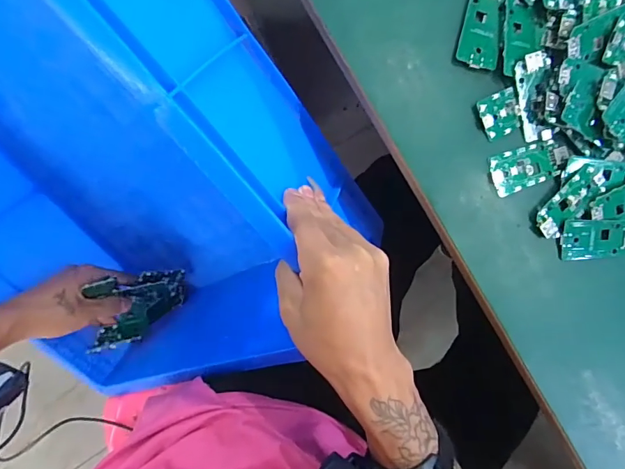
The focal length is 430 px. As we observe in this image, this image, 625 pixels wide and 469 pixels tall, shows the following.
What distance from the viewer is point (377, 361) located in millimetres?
288

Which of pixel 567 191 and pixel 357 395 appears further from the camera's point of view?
pixel 567 191

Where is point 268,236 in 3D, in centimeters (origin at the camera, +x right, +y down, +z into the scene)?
(-3.0, 0.2, 30.5)

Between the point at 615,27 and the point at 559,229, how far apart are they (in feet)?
0.506

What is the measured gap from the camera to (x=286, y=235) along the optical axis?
0.295m

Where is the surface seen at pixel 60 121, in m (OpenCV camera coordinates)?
(-0.268, -0.121, 0.487)

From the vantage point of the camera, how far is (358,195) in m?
0.416

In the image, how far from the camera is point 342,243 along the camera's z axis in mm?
286

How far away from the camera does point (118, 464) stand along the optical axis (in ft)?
1.202

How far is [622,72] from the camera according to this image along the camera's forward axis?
0.310m

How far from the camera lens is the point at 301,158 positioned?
0.369m

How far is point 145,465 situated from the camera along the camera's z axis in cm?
36.0

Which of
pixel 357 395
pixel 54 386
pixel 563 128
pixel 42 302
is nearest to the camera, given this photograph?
pixel 357 395

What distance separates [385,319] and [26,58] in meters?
0.425

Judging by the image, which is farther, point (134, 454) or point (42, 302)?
point (42, 302)

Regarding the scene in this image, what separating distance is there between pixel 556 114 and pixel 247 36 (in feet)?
0.797

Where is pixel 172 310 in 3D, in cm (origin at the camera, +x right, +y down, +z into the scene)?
(-18.4, 10.1, 59.2)

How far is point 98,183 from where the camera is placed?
0.526 meters

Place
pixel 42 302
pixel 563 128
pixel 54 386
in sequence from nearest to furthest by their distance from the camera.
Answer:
pixel 563 128 → pixel 42 302 → pixel 54 386

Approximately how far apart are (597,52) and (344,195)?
23.1cm

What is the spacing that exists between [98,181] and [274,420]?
33.9 cm

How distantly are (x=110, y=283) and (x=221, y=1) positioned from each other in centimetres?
31.1

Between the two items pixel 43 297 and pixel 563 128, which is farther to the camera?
pixel 43 297
